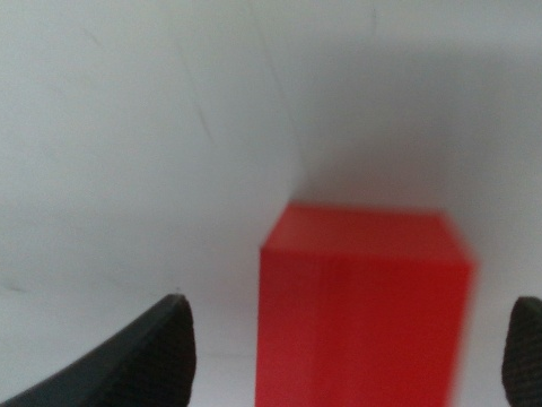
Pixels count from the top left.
Operator: The gripper needs to line up with the red cube seen at [360, 304]; what side-to-side move does that take, in m?
Robot: right by 0.004
Operator: Please report the distance between the lens and the red cube seen at [360, 304]. (Unit: m)
Robot: 0.133
